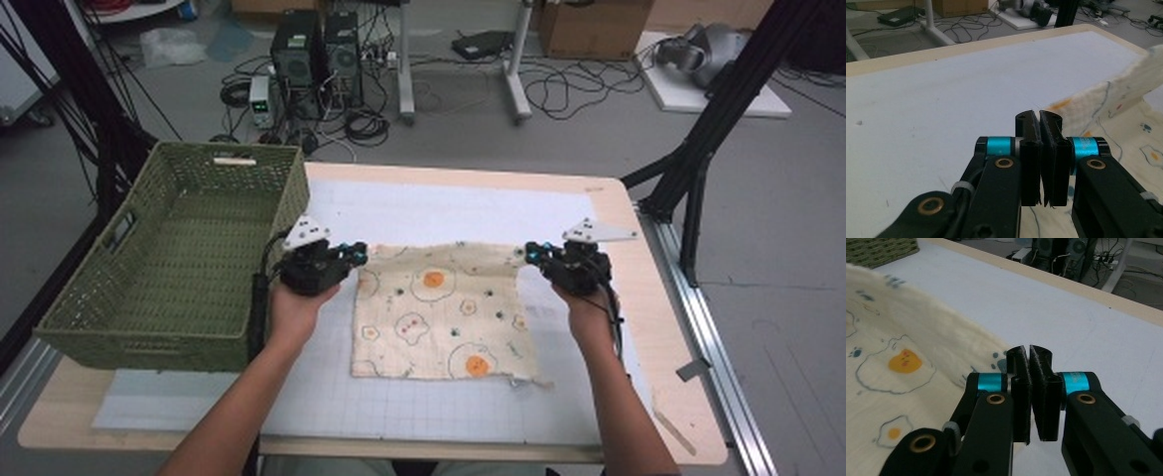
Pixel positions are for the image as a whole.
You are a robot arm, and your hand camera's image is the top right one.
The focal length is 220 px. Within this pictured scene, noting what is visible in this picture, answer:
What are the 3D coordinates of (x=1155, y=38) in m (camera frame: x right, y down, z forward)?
(1.881, -1.007, 2.562)

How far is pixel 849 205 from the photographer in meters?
0.169

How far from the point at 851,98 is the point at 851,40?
1.592 meters

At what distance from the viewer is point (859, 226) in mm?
160

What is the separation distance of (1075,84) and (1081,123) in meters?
0.179

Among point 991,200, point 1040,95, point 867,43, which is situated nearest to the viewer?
point 991,200

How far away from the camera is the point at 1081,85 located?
1.085ft

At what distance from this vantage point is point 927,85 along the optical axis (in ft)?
0.947

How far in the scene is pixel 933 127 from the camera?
23.6 cm

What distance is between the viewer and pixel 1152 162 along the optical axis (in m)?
0.231

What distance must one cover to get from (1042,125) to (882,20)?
223.7cm

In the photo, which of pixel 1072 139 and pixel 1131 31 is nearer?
pixel 1072 139

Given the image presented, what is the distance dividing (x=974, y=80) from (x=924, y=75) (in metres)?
0.069

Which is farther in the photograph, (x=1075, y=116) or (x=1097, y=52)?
(x=1097, y=52)

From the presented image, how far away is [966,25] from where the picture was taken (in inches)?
82.00

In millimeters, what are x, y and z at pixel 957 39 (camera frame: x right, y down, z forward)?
(-395, -665, 1833)

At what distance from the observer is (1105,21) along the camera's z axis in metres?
2.790

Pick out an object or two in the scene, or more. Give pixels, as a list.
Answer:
- cloth (1126, 89)
